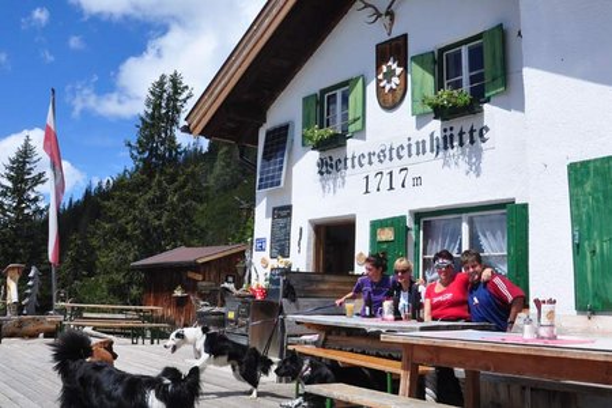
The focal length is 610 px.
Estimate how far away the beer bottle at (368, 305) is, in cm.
659.0
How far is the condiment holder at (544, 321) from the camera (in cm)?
379.3
